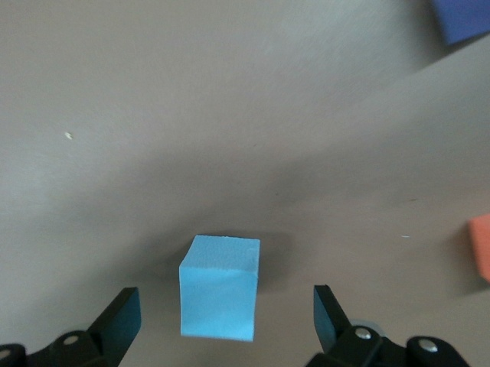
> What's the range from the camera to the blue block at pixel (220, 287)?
That's 20.3 centimeters.
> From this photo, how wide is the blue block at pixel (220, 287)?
It measures about 5.3 centimeters.
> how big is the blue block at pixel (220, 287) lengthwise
Around 7.9 centimeters, longest side.
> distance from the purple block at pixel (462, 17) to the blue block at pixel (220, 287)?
~24.4 centimeters
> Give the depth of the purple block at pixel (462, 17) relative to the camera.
It's 19.6 centimeters away.
